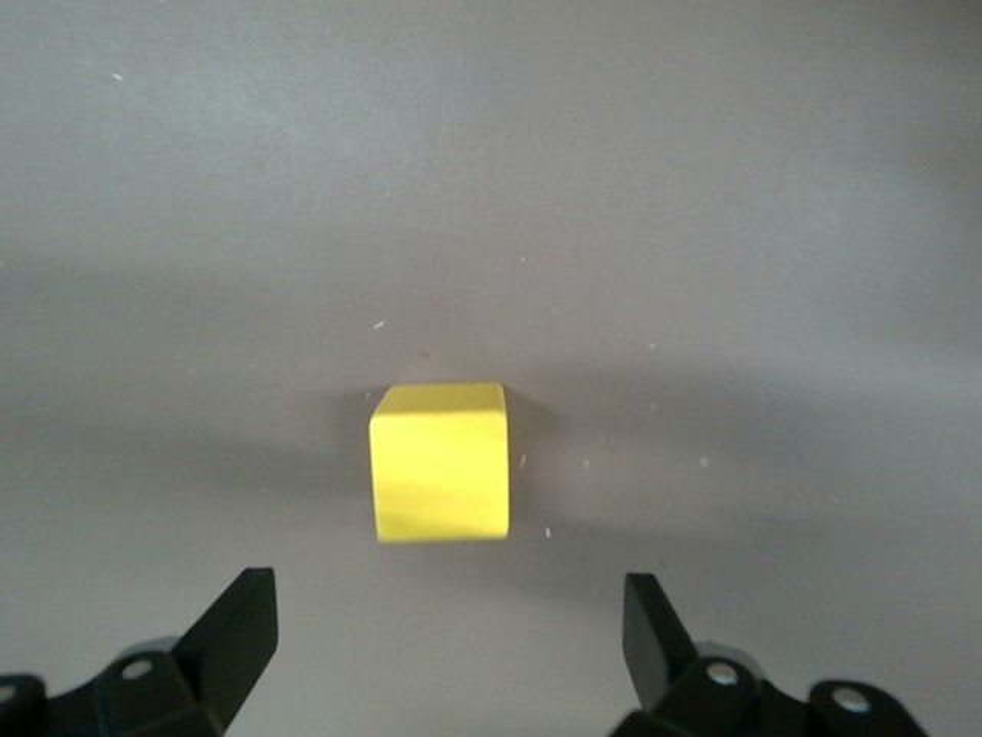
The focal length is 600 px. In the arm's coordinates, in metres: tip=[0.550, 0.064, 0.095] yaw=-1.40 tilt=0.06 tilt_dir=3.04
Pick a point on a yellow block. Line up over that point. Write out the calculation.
Yellow block: at (438, 436)
Spot straight below the gripper: (466, 506)
Gap right in the picture: about -0.010 m
Gap up in the picture: about 0.027 m
Picture right, in the arm's axes = (cos(yaw), sin(yaw)) = (cos(-1.40), sin(-1.40)) = (0.170, -0.985)
Picture up, in the arm's axes = (-sin(yaw), cos(yaw)) = (0.985, 0.170)
Move = gap right * picture right + gap up * picture up = -0.010 * (0.170, -0.985) + 0.027 * (0.985, 0.170) = (0.025, 0.014) m
Goal = tip + move = (0.550, 0.064) + (0.025, 0.014) = (0.575, 0.078) m
Length of the move = sqrt(0.025^2 + 0.014^2) = 0.029 m
Lined up before moving (within 0.02 m)? 0.029 >= 0.02, so no
